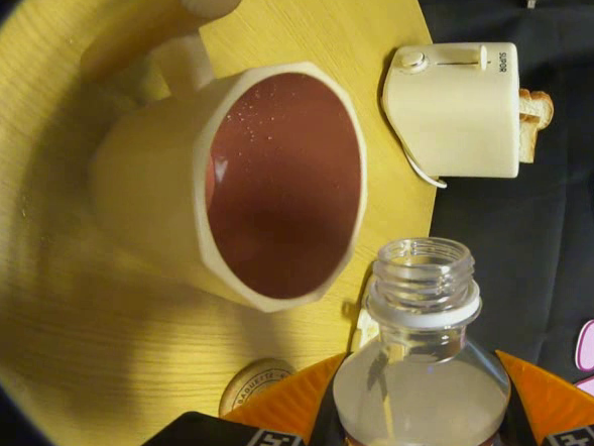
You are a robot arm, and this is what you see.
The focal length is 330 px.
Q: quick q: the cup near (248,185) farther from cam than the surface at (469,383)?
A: yes
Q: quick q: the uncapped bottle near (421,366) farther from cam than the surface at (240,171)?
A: no
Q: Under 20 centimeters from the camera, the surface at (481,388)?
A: yes
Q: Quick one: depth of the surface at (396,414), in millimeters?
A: ~84 millimeters
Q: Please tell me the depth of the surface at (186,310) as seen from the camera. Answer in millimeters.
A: ~177 millimeters
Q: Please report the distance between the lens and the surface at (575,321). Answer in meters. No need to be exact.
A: ~0.40 meters
